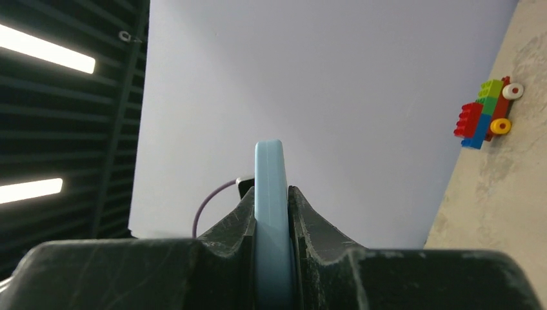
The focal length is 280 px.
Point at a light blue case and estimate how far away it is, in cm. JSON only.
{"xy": [274, 258], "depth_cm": 9.2}
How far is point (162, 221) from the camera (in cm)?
95.4
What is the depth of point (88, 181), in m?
2.450
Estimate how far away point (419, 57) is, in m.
0.678
